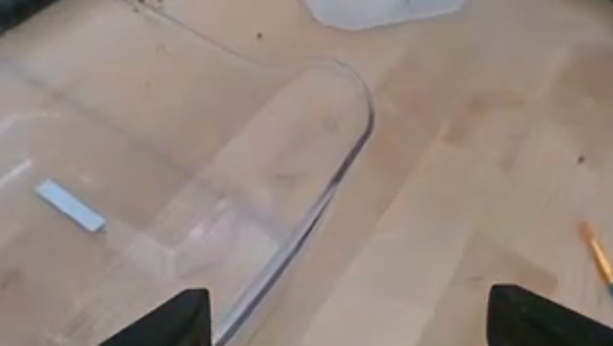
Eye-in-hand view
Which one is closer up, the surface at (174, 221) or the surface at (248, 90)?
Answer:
The closer one is the surface at (174, 221).
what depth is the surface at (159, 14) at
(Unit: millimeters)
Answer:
About 412 mm.
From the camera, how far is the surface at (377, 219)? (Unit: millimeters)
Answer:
The camera is 336 mm from the surface at (377, 219).
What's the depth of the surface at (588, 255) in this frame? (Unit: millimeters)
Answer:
343 mm, roughly.
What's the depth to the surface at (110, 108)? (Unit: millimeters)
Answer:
About 355 mm.
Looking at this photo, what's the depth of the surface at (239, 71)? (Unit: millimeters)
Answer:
391 mm.
